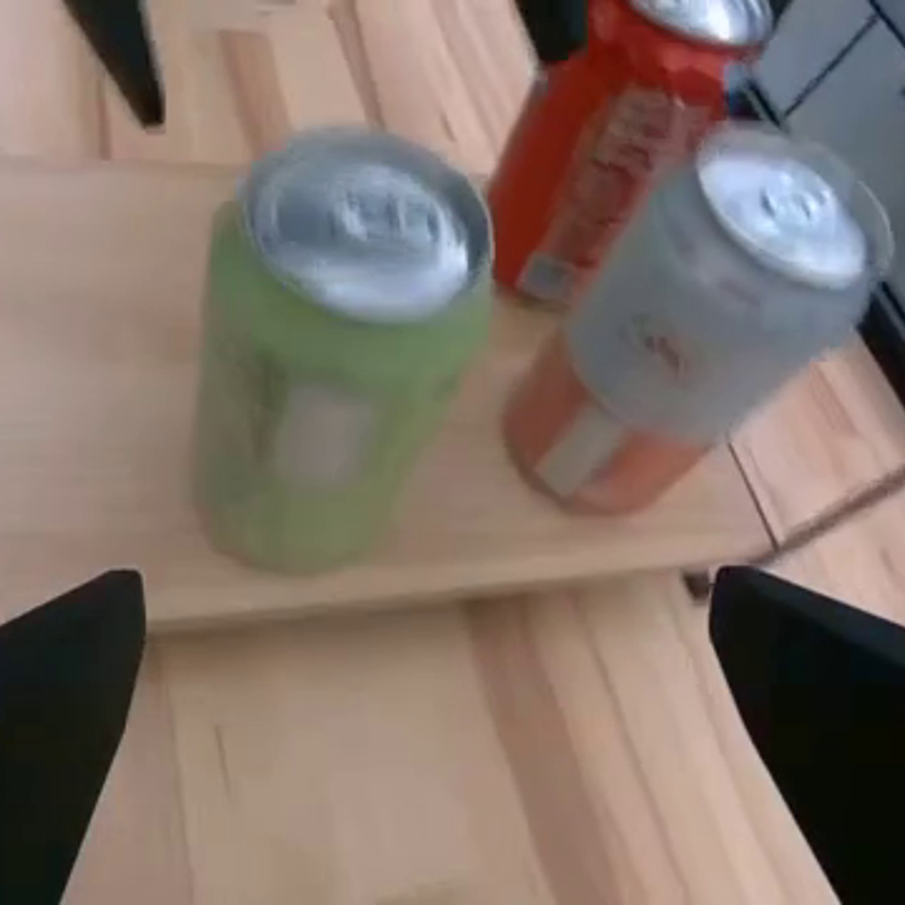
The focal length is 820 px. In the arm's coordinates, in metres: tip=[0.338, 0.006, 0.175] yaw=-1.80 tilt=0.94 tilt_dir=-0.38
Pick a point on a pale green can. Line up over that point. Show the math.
Pale green can: at (328, 378)
Where the gripper would land: (280, 820)
Error right in the picture ≈ -0.009 m (as if seen from straight overhead; perspective puts the point's pixel right of the landing spot)
Error up in the picture ≈ 0.071 m
Picture right, in the arm's axes = (cos(yaw), sin(yaw)) = (cos(-1.80), sin(-1.80)) = (-0.227, -0.974)
Picture up, in the arm's axes = (-sin(yaw), cos(yaw)) = (0.974, -0.227)
Move = error right × picture right + error up × picture up = -0.009 × (-0.227, -0.974) + 0.071 × (0.974, -0.227) = (0.071, -0.007) m
New position = tip + move = (0.338, 0.006) + (0.071, -0.007) = (0.409, -0.001) m
Distance to move = √(0.071² + (-0.007)²) = 0.071 m
Lined up before moving (within 0.02 m)? 0.071 ≥ 0.02, so no
